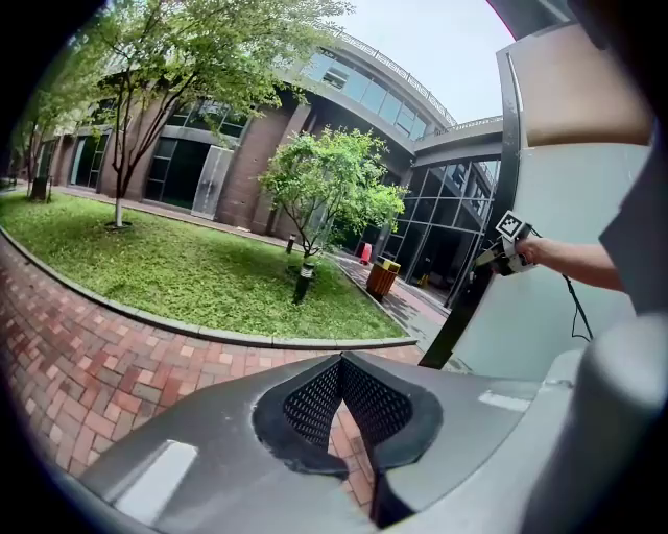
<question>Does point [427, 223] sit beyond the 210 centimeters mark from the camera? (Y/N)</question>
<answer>Y</answer>
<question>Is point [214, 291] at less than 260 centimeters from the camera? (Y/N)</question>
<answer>Y</answer>
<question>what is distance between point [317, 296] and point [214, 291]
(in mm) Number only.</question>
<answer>1361</answer>
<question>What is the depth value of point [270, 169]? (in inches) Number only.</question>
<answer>89.9</answer>
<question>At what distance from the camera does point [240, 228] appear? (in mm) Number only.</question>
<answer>4932</answer>
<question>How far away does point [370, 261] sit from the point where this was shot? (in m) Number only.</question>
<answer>7.048</answer>
